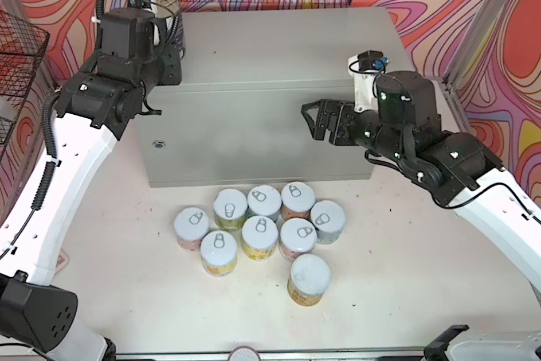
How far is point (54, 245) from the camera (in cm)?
44.7
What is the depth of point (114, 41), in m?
0.521
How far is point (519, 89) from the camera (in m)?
0.991
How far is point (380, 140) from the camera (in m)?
0.589
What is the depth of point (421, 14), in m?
1.126
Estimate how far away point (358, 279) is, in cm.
87.0
